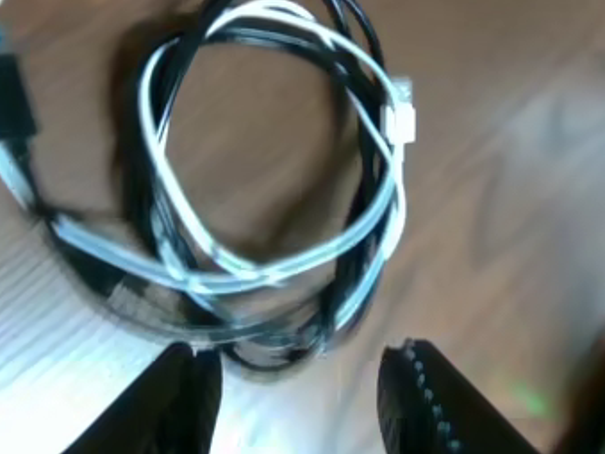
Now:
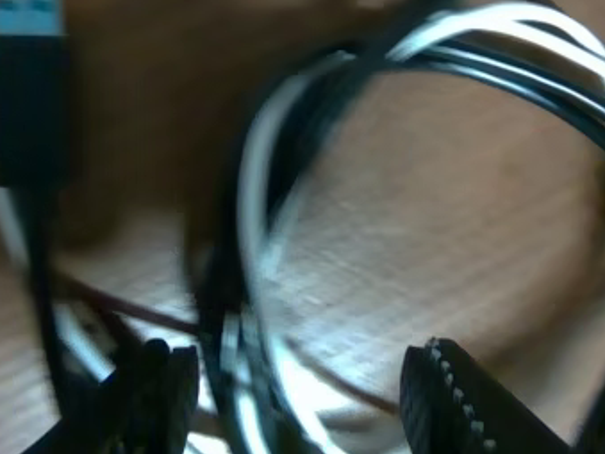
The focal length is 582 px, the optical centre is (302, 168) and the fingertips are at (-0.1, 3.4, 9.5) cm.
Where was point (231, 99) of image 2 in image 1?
[116, 75]
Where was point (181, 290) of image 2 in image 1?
[110, 195]
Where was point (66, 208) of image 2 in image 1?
[35, 154]
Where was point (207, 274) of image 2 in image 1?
[124, 181]
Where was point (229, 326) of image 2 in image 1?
[144, 207]
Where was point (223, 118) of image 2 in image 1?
[114, 88]
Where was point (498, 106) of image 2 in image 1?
[265, 57]
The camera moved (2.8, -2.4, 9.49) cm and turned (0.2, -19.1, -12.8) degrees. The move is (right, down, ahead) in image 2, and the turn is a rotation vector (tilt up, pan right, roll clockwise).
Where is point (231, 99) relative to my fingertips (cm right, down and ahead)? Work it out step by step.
Match in image 1: (116, 75)
Lens distortion: small
With the camera's turn undone = (116, 75) rotated by (-0.2, 19.1, 12.8) degrees = (338, 65)
Disparity in x = 338 - 231 = 107 px
Pixels from centre = 338 - 302 = 36 px
Depth = (focal length * move right - pixels from centre * move ahead) / disparity = (582 * 2.8 - 36 * 9.49) / 107 = (1629.6 - 341.64) / 107 = 1287.96 / 107 = 12.0 cm
Right of the camera = (x - centre x) * depth / focal length = (231 - 302) * 12.0 / 582 = -1.5 cm
Down from the camera = (y - centre y) * depth / focal length = (99 - 168) * 12.0 / 582 = -1.4 cm
From the fingertips = (right, down, depth) - fingertips = (-1.5, -1.4, 12.0) - (-0.1, 3.4, 9.5) = (-1.4, -4.8, 2.5) cm
If I closed now, would that point be between the fingertips? no
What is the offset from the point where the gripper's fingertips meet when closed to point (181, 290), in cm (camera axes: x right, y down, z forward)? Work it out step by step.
Match in image 1: (110, 195)
Lens distortion: small
With the camera's turn undone = (110, 195) rotated by (-0.2, 19.1, 12.8) degrees = (308, 176)
Disparity in x = 308 - 181 = 127 px
Pixels from centre = 308 - 302 = 6 px
Depth = (focal length * move right - pixels from centre * move ahead) / disparity = (582 * 2.8 - 6 * 9.49) / 127 = (1629.6 - 56.94) / 127 = 1572.66 / 127 = 12.4 cm
Right of the camera = (x - centre x) * depth / focal length = (181 - 302) * 12.4 / 582 = -2.6 cm
Down from the camera = (y - centre y) * depth / focal length = (290 - 168) * 12.4 / 582 = 2.6 cm
From the fingertips = (right, down, depth) - fingertips = (-2.6, 2.6, 12.4) - (-0.1, 3.4, 9.5) = (-2.5, -0.8, 2.9) cm
If I closed now, would that point be between the fingertips? no
